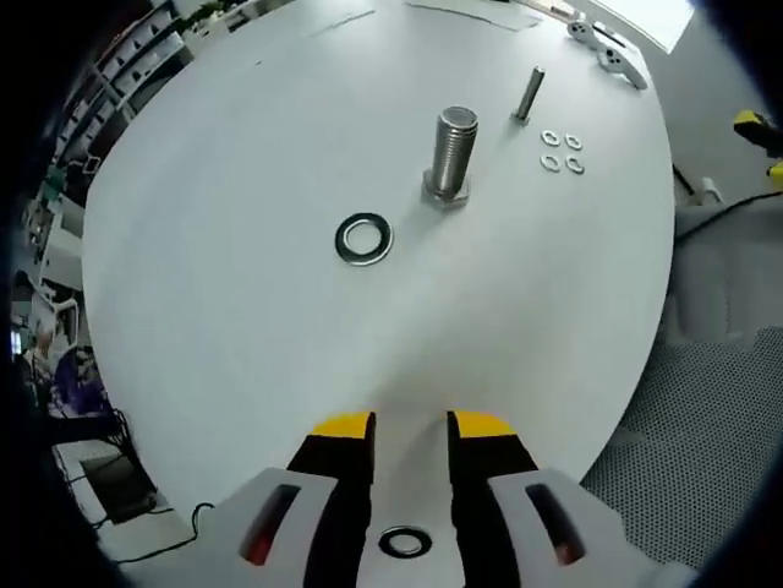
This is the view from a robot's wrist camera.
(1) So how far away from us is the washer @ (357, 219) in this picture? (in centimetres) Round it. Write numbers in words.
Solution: sixteen centimetres
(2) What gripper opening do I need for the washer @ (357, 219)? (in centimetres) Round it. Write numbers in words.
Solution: four centimetres
